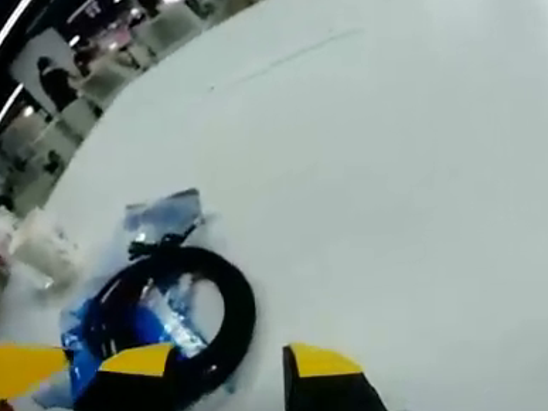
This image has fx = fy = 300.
Between point x=169, y=372 and point x=129, y=7, which is at greater depth?
Of the two, point x=169, y=372 and point x=129, y=7, the farther is point x=129, y=7.
How far apart are point x=169, y=372 and point x=140, y=190 in real space, point to point? Roughly is fine.
The distance from point x=169, y=372 to point x=140, y=190 is 30 cm.
distance camera point x=140, y=190
Roughly is fine.
Point x=140, y=190 appears at a camera distance of 34 cm.
What's nearer the camera in this picture, point x=344, y=251 or point x=183, y=16?
Comparing point x=344, y=251 with point x=183, y=16, the nearer to the camera is point x=344, y=251.
What is the distance between point x=452, y=338 and point x=344, y=251, measured point to point? Roughly is fine.
Measured point to point, point x=452, y=338 and point x=344, y=251 are 8 cm apart.
please estimate depth for point x=452, y=338
Roughly is fine.
Point x=452, y=338 has a depth from the camera of 11 cm.
Could you estimate how far point x=38, y=176 is from the camera? Roughly is fine.
The z-distance from the camera to point x=38, y=176 is 353 cm.
Kindly provide the distance between point x=129, y=7 and point x=183, y=16. Roughly is fine.
The straight-line distance between point x=129, y=7 and point x=183, y=16 is 108 cm.
